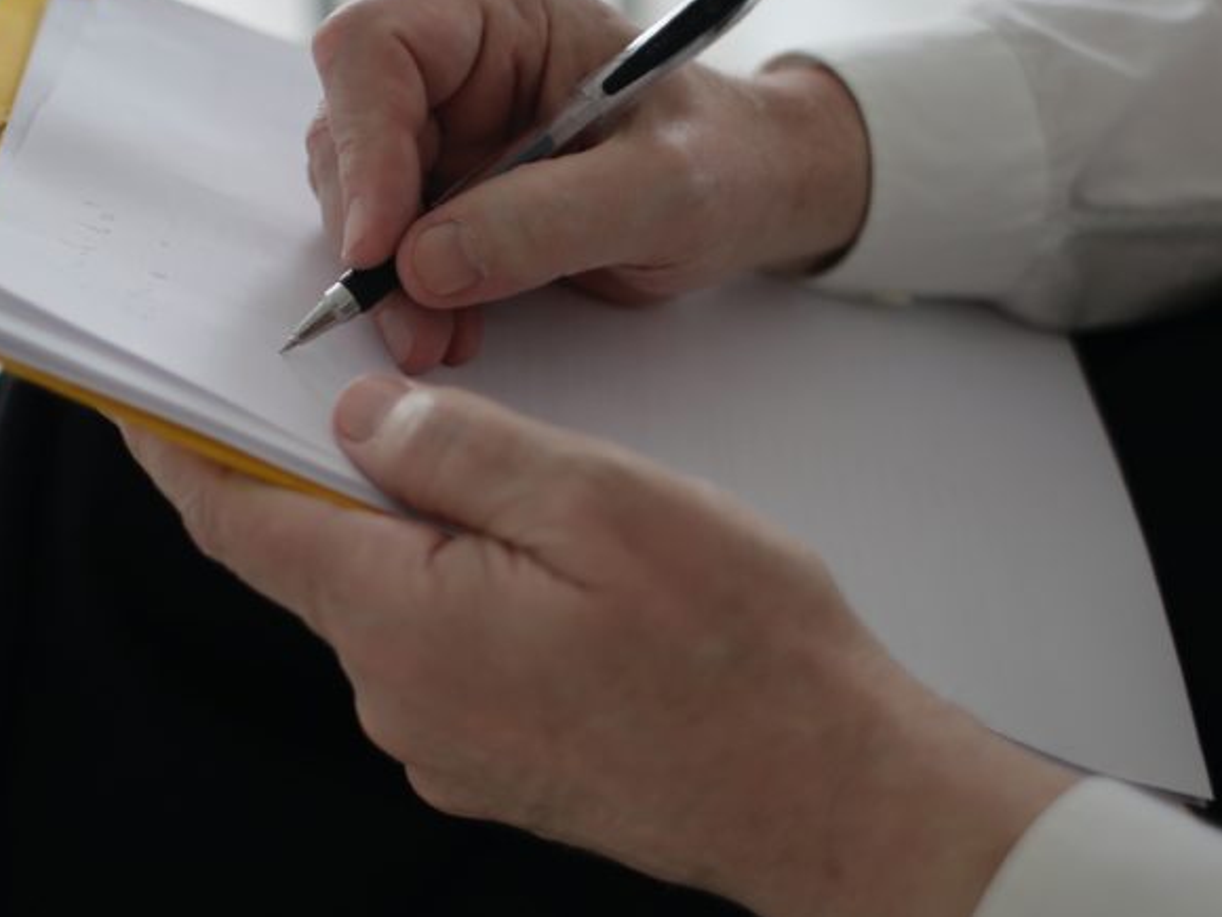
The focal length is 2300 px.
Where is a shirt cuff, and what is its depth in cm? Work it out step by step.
Pixel: (944, 163)
Edge pixels: (936, 24), (949, 296)
Apparent size = √((949 − 936)² + (296 − 24)²) = 272 px
Real size ≈ 6.2 cm
Distance = focal length × real size ÷ apparent size = 2300 × 6.2 ÷ 272 = 52.4 cm
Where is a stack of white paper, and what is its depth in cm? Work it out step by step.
Pixel: (704, 388)
Edge pixels: (5, 146), (1159, 601)
Apparent size = √((1159 − 5)² + (601 − 146)²) = 1240 px
Real size ≈ 25.5 cm
Distance = focal length × real size ÷ apparent size = 2300 × 25.5 ÷ 1240 = 47.3 cm
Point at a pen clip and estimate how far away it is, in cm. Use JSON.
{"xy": [692, 28], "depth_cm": 45.0}
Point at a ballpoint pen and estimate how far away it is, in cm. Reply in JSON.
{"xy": [569, 123], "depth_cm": 47.0}
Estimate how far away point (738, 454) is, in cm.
47.4
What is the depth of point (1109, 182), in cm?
53.8
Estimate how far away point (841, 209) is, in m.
0.52
